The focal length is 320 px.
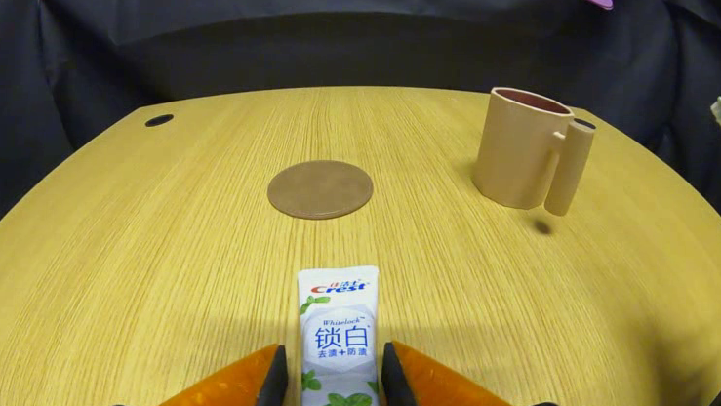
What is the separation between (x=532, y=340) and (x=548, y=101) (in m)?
0.223

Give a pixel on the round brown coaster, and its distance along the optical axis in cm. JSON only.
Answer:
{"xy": [319, 189], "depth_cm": 26.5}

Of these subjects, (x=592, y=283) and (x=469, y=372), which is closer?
(x=469, y=372)

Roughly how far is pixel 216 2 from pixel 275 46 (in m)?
0.159

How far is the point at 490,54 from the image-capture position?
1.750 ft

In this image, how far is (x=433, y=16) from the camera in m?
0.476

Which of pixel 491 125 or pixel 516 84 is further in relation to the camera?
pixel 516 84

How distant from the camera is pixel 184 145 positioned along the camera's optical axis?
35.7cm

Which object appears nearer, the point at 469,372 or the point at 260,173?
the point at 469,372

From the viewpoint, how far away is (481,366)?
0.134 meters

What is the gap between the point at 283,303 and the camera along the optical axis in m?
0.165

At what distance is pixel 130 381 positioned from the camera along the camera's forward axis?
10.7 cm

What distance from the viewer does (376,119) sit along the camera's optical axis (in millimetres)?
430

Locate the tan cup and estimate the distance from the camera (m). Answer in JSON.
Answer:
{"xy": [524, 149], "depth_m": 0.220}

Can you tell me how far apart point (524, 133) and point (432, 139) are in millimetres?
169

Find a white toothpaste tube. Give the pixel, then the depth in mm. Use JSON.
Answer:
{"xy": [339, 374], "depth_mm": 123}

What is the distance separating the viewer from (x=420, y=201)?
257 mm

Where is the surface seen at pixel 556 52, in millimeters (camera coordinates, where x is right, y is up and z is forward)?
(448, 396, 528)

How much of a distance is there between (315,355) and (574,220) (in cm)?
25.6

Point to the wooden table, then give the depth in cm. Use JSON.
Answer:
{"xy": [108, 257], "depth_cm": 18.2}

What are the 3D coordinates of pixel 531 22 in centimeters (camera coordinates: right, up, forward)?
(36.8, 44.2, 48.7)
